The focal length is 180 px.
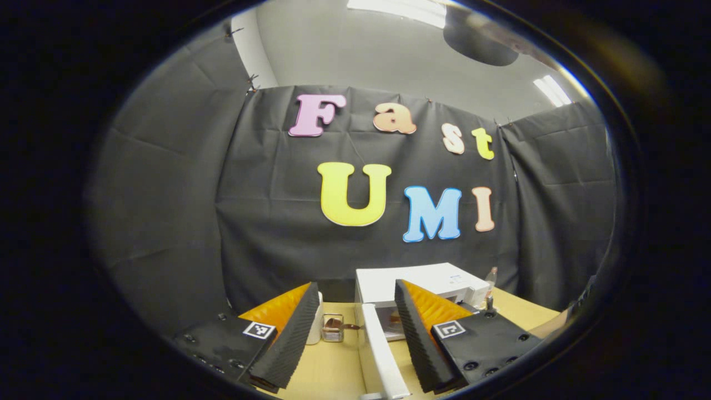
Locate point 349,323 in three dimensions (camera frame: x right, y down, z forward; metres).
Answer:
(-0.029, 0.565, 0.582)

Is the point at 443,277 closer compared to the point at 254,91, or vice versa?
the point at 443,277

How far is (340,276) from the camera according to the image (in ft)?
2.507

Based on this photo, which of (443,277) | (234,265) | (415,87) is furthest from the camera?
(415,87)

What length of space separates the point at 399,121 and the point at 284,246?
98.6 centimetres

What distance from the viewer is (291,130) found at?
839 mm

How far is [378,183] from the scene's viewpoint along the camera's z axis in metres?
0.871

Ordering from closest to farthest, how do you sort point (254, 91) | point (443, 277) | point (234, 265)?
point (443, 277), point (234, 265), point (254, 91)

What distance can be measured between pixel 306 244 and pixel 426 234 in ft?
2.002

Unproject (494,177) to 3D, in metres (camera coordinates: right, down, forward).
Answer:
(1.023, -0.219, 1.003)

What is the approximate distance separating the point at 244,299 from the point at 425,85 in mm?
2958

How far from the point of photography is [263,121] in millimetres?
803

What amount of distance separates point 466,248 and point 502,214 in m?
0.447

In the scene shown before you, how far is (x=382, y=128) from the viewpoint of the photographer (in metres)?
0.915

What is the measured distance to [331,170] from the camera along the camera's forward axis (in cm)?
84.3

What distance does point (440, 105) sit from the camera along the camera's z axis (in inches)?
38.48

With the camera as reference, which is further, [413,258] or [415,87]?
[415,87]

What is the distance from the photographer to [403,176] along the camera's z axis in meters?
0.909

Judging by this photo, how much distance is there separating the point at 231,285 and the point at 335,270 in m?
0.576

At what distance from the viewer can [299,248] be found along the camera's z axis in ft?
2.465

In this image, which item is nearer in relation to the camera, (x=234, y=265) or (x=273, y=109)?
(x=234, y=265)

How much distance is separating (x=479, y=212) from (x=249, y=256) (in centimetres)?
133.4

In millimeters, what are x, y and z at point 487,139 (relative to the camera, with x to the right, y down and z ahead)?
(1019, -568, 1009)
